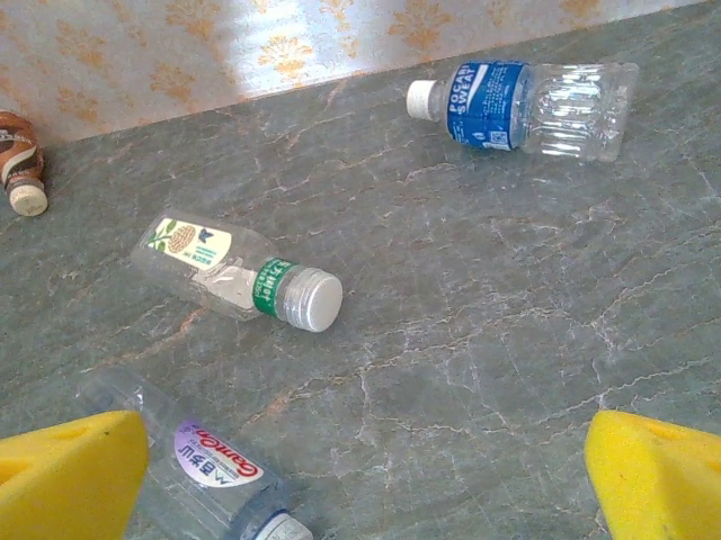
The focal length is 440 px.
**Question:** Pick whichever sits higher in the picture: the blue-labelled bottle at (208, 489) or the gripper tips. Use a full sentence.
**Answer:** In the picture, the gripper tips appear higher than the blue-labelled bottle at (208, 489).

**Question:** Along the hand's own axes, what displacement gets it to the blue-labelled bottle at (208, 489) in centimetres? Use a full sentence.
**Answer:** My fingers reach the blue-labelled bottle at (208, 489) once I move 8 centimeters to the left, 13 centimeters down and 8 centimeters forward.

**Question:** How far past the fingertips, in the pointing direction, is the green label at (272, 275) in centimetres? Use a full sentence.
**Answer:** The gripper's remaining advance to be level with the green label at (272, 275) is 19 centimeters.

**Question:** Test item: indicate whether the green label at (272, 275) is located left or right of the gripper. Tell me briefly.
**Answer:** The green label at (272, 275) lies to the gripper's left.

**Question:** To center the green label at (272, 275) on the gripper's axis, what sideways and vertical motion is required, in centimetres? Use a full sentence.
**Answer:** Move the gripper 6 centimeters to the left and 6 centimeters down.

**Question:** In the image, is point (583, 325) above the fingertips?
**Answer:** Yes.

